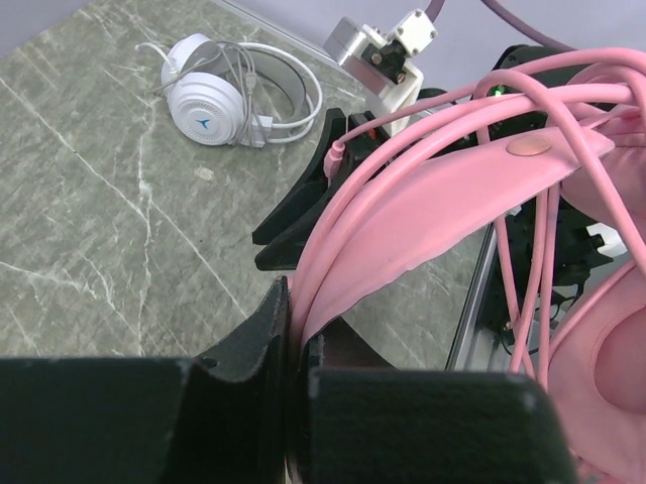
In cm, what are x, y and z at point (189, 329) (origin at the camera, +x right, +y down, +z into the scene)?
(-14.4, 9.2, 42.8)

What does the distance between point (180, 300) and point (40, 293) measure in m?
0.14

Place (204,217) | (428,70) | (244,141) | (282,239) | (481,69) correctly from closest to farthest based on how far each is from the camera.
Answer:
(282,239) < (204,217) < (244,141) < (481,69) < (428,70)

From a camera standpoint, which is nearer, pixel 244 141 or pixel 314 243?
pixel 314 243

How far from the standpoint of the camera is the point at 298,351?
9.5 centimetres

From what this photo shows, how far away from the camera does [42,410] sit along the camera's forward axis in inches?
1.29

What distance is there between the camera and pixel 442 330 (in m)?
0.50

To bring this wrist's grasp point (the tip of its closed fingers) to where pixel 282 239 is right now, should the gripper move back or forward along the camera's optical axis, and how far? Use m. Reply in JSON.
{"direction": "forward", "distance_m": 0.135}

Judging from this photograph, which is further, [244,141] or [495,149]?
[244,141]

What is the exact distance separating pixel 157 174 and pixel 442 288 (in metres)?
0.40

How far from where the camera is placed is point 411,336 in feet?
1.60

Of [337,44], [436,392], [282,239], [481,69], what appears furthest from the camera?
[481,69]

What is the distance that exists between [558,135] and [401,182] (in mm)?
45

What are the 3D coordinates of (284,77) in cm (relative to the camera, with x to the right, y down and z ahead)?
(-5.8, -25.7, 60.4)

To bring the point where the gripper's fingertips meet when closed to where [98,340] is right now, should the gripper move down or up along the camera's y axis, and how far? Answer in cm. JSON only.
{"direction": "down", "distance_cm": 8.1}

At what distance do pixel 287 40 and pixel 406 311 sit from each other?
19.78 inches

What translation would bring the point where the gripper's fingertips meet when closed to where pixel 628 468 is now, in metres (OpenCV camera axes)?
(0.125, 0.069, 0.003)

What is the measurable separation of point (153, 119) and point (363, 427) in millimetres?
588

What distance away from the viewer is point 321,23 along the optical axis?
27.57 inches

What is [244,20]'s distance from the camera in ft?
2.22

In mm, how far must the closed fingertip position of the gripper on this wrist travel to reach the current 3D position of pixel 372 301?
357

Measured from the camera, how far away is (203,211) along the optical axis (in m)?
0.49

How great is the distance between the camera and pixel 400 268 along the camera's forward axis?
0.314 ft

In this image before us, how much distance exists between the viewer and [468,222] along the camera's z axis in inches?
3.72

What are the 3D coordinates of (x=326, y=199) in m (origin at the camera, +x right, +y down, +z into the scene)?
(0.003, -0.030, 0.264)

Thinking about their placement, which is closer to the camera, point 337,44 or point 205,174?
point 337,44

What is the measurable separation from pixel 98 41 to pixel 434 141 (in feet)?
2.14
